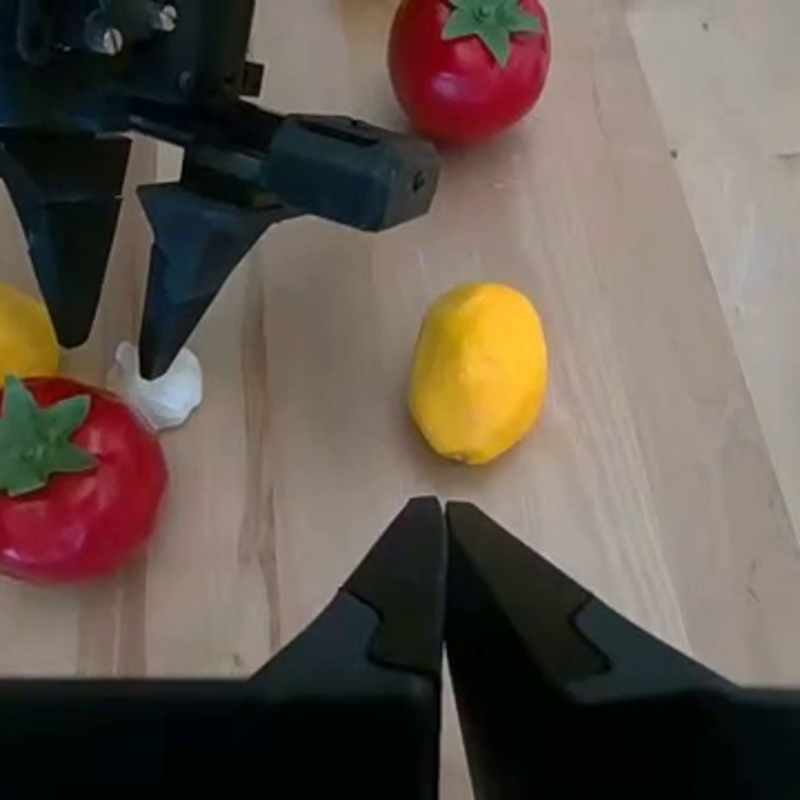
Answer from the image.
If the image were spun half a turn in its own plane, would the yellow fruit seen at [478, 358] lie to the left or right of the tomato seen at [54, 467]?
left
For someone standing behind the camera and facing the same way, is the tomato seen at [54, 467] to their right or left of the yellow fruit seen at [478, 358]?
left
